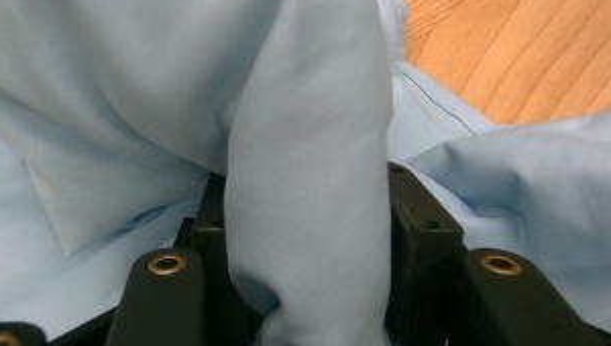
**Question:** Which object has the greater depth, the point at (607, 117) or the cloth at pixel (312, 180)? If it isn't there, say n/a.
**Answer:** The point at (607, 117)

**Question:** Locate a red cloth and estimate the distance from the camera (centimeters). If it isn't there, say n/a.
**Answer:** n/a

